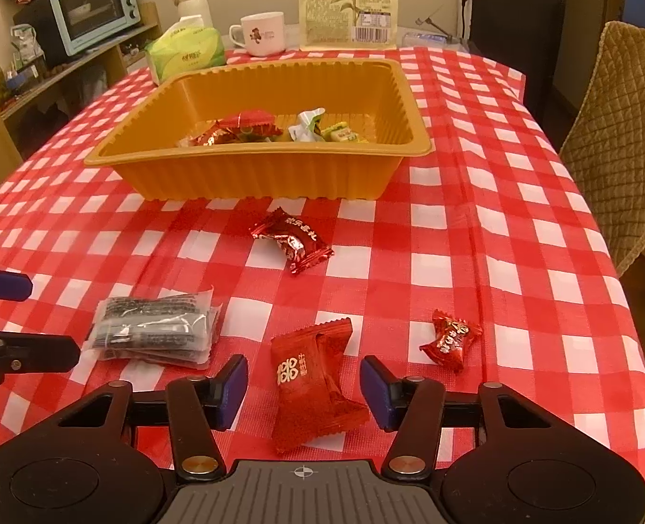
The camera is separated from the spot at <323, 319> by 21 centimetres.
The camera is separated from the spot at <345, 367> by 19 centimetres.
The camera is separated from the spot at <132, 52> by 112 centimetres.
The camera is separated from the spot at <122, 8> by 101 centimetres.
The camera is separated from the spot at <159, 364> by 19 centimetres.
